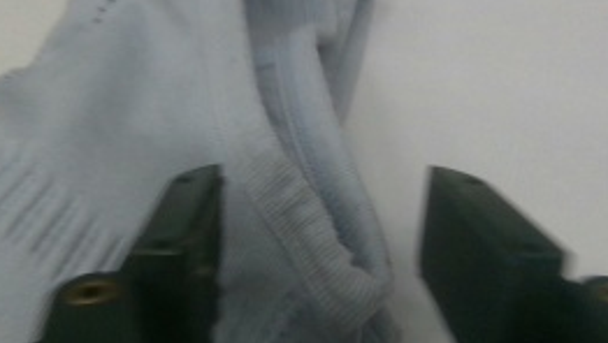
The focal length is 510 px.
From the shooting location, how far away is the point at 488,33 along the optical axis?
23.4 cm

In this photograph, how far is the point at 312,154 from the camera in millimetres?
154

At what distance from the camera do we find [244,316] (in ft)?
0.355

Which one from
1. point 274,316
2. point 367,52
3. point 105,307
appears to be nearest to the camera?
point 105,307

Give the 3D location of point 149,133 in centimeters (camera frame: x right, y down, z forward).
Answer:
(-4.0, -1.0, 13.0)

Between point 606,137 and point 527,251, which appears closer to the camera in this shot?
point 527,251

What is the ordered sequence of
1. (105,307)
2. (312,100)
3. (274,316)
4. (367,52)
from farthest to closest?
(367,52) → (312,100) → (274,316) → (105,307)

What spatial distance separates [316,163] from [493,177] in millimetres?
75

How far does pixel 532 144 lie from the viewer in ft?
0.646

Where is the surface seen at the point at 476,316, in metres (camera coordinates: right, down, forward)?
(0.027, 0.023, 0.080)

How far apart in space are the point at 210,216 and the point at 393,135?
0.420 ft

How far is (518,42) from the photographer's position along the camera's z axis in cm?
22.9

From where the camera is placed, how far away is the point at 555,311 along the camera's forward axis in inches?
2.85

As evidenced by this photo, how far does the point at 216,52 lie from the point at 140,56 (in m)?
0.038

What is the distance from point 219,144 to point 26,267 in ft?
0.165

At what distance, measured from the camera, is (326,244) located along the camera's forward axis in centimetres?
11.3

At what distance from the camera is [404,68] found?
0.736 ft

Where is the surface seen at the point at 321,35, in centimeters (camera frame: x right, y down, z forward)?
(0.6, -5.2, 19.4)

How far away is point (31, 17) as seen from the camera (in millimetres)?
263

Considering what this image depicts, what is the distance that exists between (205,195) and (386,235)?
10.1 cm

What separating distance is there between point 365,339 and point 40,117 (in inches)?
4.10

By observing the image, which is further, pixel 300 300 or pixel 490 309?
pixel 300 300

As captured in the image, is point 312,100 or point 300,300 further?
point 312,100
